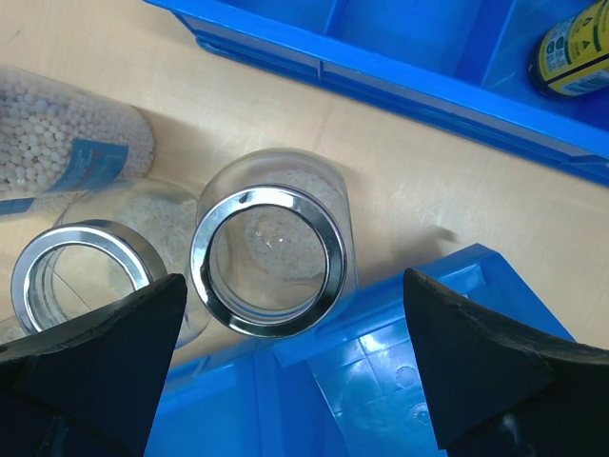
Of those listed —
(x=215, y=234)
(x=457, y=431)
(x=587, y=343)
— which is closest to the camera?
(x=457, y=431)

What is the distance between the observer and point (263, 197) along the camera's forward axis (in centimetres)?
15.7

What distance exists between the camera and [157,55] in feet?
0.82

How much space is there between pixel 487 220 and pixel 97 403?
9.73 inches

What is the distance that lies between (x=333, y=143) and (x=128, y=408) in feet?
0.65

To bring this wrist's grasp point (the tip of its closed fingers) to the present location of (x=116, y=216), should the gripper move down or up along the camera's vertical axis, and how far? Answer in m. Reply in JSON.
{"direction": "up", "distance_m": 0.026}

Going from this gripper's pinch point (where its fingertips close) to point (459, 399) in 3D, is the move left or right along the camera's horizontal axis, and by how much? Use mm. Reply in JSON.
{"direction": "right", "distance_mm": 42}

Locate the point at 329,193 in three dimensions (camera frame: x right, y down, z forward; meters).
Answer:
(0.010, -0.017, 0.169)

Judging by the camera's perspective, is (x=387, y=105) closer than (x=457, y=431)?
No

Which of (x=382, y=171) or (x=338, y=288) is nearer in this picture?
(x=338, y=288)

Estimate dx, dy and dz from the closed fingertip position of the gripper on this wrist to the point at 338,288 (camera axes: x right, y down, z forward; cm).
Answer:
(1.9, 0.6, 1.5)

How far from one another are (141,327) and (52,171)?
10.3 cm

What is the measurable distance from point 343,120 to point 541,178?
0.458 ft

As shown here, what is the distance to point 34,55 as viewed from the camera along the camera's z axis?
25.4 cm

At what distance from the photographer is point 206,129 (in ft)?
0.84

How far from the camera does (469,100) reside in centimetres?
16.4

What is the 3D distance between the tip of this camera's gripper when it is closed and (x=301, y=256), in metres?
0.11

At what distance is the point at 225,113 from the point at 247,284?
12.0 centimetres

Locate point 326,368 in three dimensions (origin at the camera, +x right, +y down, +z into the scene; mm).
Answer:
(15, 101, 276)

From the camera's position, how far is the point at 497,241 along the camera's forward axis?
0.851ft

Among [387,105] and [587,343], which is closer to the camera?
[387,105]

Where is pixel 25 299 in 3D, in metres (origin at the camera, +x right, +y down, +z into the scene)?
(-0.128, 0.031, 0.170)

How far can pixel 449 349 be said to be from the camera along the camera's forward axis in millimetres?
94

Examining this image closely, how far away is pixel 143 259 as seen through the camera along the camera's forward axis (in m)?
0.17

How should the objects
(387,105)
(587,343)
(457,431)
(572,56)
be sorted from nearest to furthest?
(457,431)
(572,56)
(387,105)
(587,343)

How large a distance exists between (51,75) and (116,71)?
1.81 inches

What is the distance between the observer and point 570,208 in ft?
0.83
